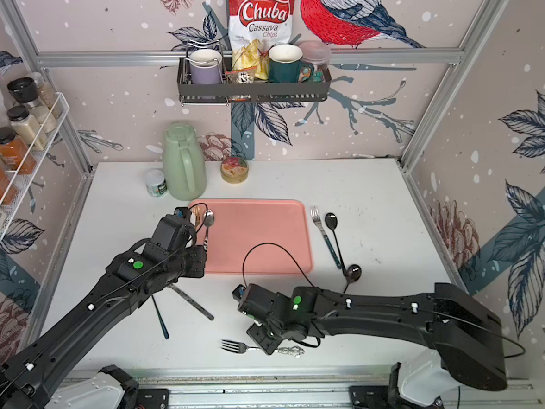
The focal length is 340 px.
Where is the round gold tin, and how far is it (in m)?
(234, 169), 1.173 m
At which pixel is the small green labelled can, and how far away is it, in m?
(156, 185), 1.109 m
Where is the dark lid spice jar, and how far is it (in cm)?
(24, 90), 79.7 cm
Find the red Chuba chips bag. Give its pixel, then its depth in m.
(264, 12), 0.806 m
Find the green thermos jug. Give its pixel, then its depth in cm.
(184, 161), 95.8 cm
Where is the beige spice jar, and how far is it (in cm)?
(24, 124), 77.0 cm
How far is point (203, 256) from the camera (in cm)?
70.6
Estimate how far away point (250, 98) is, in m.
0.887
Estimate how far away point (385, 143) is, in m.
1.255
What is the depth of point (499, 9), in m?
0.840
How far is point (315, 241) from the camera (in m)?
1.022
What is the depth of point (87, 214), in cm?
111.5
